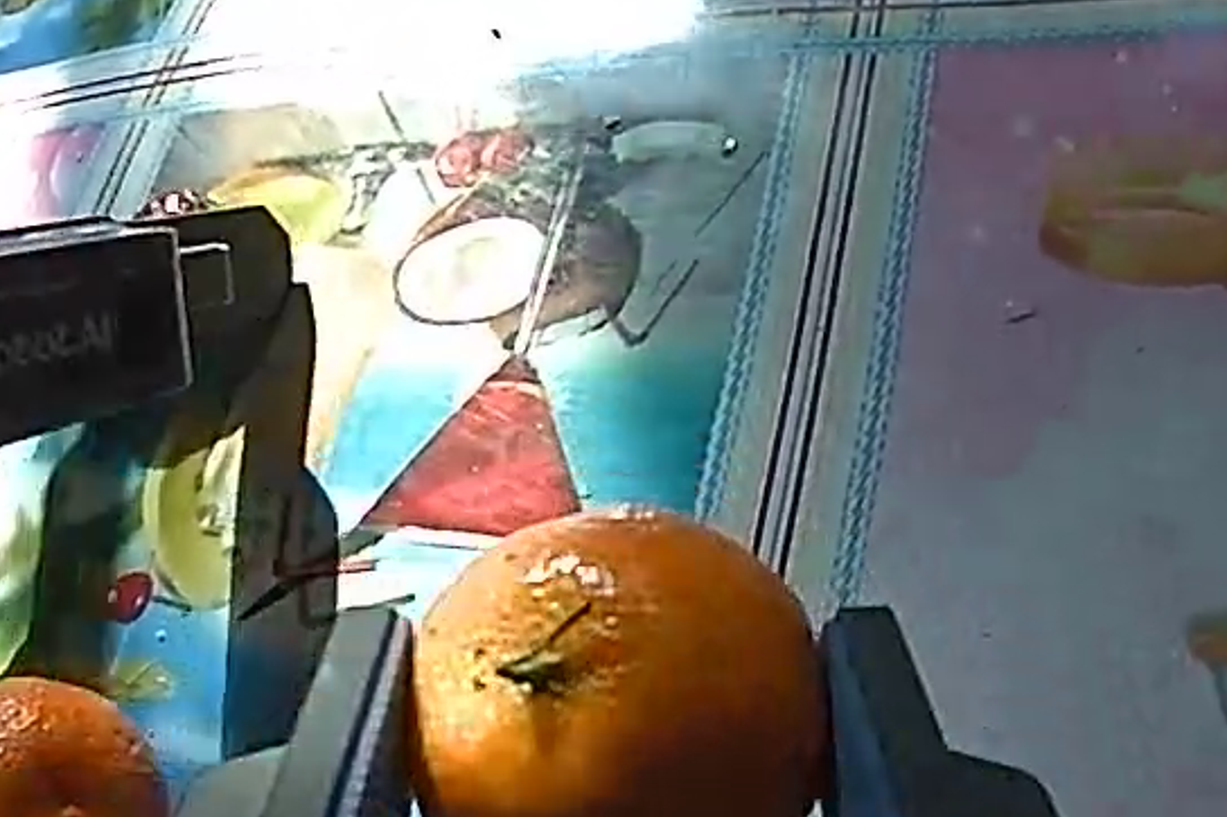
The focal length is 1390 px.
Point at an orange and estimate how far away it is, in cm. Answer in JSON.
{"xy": [616, 684], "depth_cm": 10.4}
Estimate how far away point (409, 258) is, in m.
0.21
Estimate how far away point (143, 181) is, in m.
0.25
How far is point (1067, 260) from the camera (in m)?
0.17
